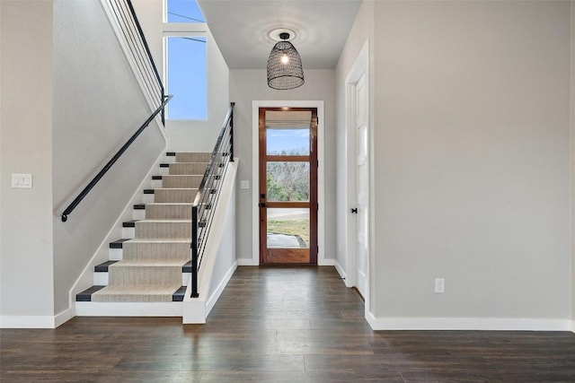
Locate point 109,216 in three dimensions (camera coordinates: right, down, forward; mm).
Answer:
(-1907, 269, 3420)

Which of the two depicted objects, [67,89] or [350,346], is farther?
[67,89]

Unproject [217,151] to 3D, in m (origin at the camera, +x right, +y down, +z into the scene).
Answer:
(-0.80, -0.47, 3.69)

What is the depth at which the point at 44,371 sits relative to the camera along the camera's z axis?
198 centimetres

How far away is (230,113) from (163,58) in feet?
8.16

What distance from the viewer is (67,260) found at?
9.15 feet

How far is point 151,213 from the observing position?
3.87 metres

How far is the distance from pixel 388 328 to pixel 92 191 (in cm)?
297

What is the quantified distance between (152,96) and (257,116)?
58.1 inches

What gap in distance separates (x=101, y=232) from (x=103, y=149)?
861 mm

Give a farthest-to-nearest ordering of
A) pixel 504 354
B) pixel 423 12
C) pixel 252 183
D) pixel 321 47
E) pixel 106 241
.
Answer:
pixel 252 183 → pixel 321 47 → pixel 106 241 → pixel 423 12 → pixel 504 354

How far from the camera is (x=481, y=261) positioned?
258 cm

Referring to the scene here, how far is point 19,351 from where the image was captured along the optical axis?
87.6 inches

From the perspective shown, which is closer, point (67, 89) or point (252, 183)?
point (67, 89)

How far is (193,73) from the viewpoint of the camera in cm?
594

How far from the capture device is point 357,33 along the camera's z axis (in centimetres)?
321

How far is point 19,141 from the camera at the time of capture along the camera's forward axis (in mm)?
2598

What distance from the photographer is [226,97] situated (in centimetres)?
607

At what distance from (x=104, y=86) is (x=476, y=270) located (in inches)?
154

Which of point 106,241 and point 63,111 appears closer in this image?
point 63,111

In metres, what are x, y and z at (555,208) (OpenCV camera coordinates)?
(2.15, 0.14, 2.57)

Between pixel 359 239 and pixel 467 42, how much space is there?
7.07ft

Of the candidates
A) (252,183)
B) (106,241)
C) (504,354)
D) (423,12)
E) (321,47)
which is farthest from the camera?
(252,183)
